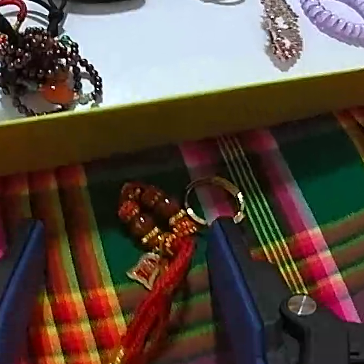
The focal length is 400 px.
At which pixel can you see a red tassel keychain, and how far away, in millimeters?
(164,262), 124 millimeters

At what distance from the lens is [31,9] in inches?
6.62

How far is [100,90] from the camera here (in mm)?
149

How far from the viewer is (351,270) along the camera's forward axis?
5.39 inches

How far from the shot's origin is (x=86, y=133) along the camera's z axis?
0.387 feet

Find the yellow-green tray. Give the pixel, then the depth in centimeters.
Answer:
(66, 152), 12.5 centimeters

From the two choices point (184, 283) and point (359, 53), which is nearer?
point (184, 283)

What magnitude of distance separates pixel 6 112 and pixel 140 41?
67 mm

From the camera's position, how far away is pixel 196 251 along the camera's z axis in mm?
131

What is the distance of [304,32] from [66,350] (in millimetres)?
182

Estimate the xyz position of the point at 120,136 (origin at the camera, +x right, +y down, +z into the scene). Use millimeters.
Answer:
(-20, -15, 127)

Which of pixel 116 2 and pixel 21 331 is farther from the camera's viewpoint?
pixel 116 2

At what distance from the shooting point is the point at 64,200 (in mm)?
130

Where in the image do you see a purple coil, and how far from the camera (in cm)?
[340,12], 21.0 cm

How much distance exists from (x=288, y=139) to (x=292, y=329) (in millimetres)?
95

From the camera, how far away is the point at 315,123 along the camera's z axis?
16.6 centimetres

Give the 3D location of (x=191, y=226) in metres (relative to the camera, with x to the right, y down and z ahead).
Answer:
(0.003, 0.015, 0.129)

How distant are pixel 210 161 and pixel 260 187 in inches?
0.85

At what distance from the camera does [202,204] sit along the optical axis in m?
0.140
